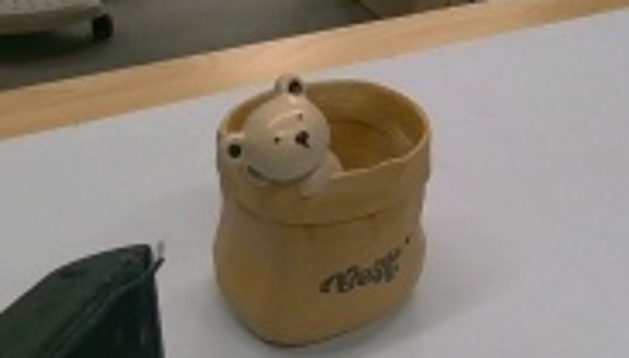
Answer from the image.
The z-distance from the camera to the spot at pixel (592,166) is 39.5 cm.
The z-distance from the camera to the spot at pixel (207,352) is 29.0 cm.
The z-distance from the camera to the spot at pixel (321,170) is 24.7 cm.
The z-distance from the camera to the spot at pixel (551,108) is 44.7 cm.
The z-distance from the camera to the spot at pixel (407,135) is 29.3 cm.
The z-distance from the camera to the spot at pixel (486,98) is 45.8 cm.
